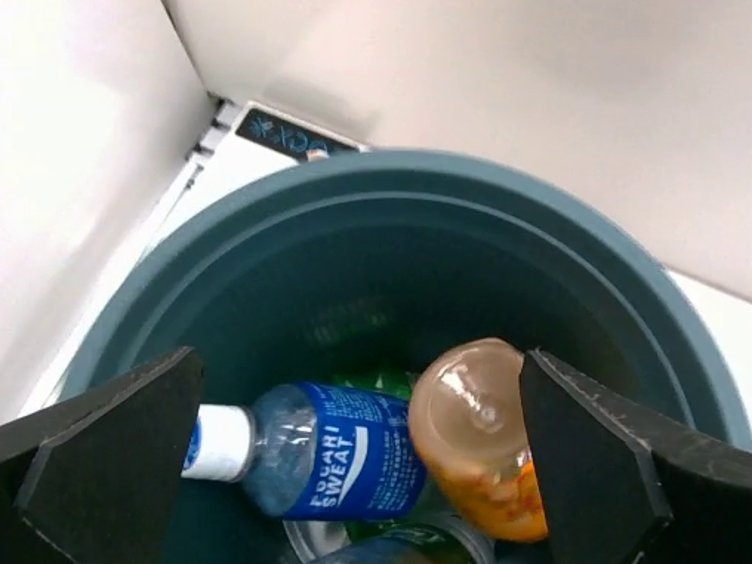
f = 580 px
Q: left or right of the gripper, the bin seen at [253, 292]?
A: Left.
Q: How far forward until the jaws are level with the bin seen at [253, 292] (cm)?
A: 9.9 centimetres.
